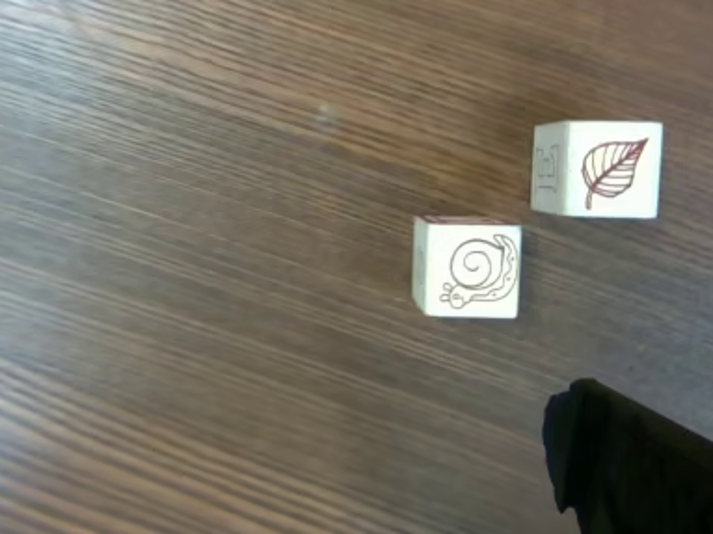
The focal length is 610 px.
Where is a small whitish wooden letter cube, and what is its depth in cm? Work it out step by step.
Pixel: (464, 246)
Edges: (467, 218), (467, 317)
Apparent size = 317 - 218 = 99 px
Physical size ≈ 3.2 cm
Distance = focal length × physical size / apparent size = 610 × 3.2 / 99 = 19.7 cm
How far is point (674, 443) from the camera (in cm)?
7.1
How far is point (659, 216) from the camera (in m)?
0.217
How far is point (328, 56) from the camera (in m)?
0.222
